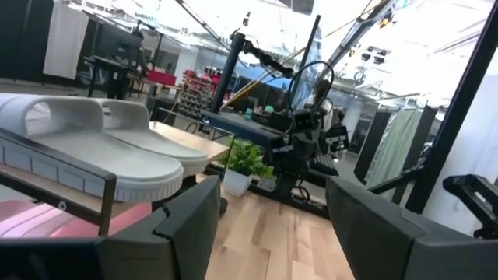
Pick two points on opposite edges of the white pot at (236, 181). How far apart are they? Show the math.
True span ≈ 6.7 cm
Opposite edges: (232, 194), (239, 173)
Span in the image = √((239 − 232)² + (194 − 173)²) = 22 px
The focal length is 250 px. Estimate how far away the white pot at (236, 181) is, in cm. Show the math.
Distance = focal length × true span / span in the image = 250 × 6.7 / 22 = 76.1 cm
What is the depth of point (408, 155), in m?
3.54
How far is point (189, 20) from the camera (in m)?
4.89
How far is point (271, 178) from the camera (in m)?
0.77
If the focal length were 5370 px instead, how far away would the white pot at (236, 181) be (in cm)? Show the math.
Distance = focal length × true span / span in the image = 5370 × 6.7 / 22 = 1635.4 cm
